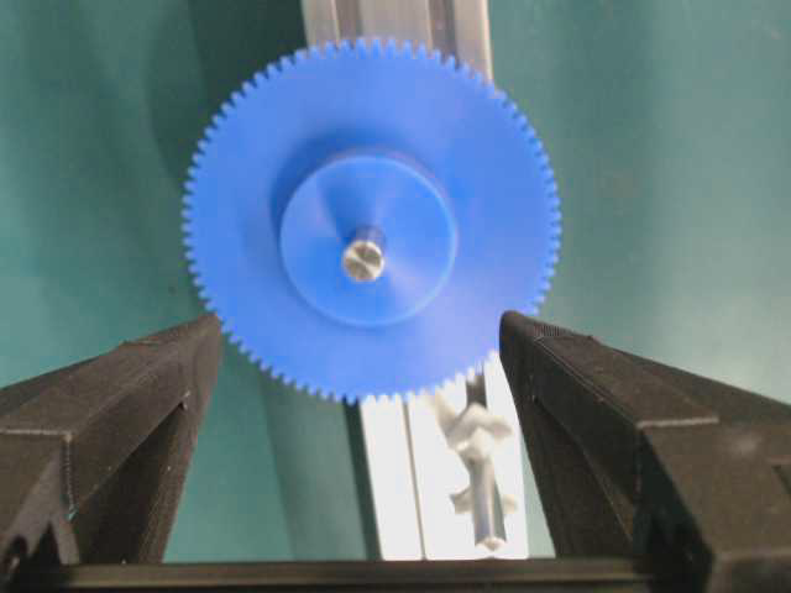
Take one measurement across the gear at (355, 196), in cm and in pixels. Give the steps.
True span ≈ 12.1 cm
Edge pixels: (269, 67), (470, 367)
Apparent span = √((470 - 269)² + (367 - 67)²) = 361 px
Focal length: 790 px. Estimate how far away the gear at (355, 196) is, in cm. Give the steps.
Depth = focal length · true span / apparent span = 790 · 12.1 / 361 = 26.5 cm
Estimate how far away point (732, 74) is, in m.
0.288
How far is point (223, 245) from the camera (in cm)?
26.7
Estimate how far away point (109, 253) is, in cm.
32.6
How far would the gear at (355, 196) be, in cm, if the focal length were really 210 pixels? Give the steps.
Depth = focal length · true span / apparent span = 210 · 12.1 / 361 = 7.0 cm
